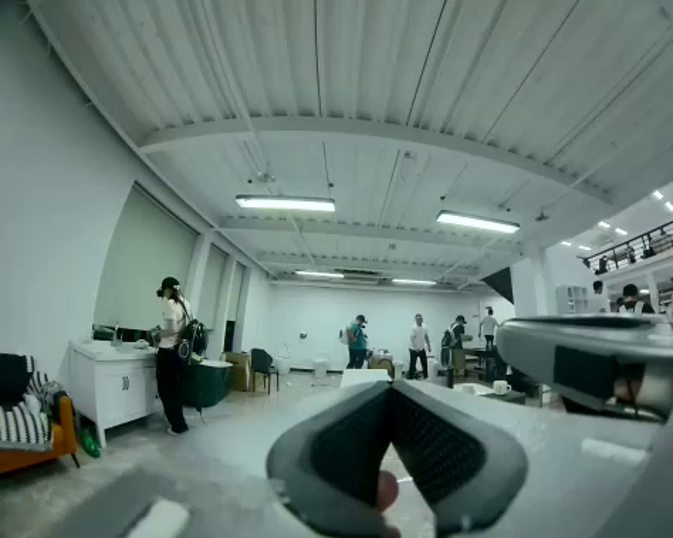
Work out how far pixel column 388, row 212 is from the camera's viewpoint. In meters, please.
2.79 m
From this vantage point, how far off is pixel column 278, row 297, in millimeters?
5327 mm
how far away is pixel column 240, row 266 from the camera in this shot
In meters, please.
4.74 m
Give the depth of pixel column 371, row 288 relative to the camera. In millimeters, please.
5179 mm
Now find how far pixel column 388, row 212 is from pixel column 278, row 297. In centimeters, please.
362 cm
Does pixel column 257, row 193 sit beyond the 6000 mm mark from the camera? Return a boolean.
False
